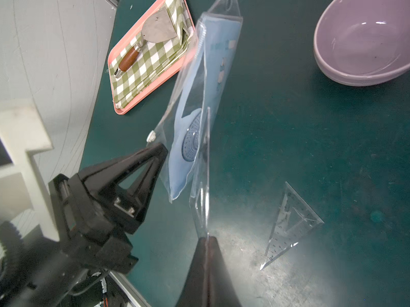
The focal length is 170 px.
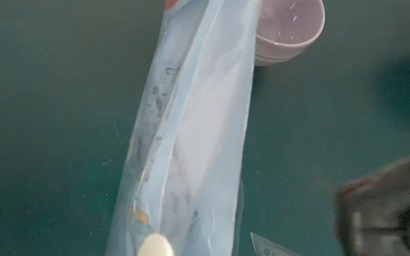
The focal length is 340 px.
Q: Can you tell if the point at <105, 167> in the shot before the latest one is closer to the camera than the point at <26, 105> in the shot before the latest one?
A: no
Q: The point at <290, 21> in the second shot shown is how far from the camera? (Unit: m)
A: 0.360
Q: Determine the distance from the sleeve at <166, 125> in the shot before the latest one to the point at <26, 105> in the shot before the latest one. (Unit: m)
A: 0.102
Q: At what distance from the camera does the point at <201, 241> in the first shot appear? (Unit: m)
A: 0.089
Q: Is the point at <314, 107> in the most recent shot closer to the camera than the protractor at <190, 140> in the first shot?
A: no
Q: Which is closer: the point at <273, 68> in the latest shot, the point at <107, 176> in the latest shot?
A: point at <107, 176> in the latest shot
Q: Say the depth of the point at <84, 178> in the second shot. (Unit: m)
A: 0.253
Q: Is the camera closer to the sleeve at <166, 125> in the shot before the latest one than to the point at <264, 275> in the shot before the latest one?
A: yes
